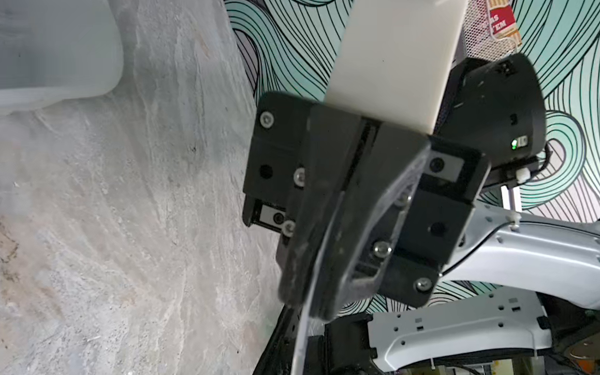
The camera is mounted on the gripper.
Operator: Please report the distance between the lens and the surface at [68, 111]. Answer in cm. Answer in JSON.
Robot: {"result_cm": 27.3}
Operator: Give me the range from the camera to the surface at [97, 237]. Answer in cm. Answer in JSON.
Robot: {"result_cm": 26.4}
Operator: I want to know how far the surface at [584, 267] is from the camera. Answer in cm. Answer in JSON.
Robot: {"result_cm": 30.1}
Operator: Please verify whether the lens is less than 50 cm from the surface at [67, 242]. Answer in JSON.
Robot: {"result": true}
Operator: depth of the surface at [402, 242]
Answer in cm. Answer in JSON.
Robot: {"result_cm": 16.9}
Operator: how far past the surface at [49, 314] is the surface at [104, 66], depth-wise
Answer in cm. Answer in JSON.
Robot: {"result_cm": 3.6}
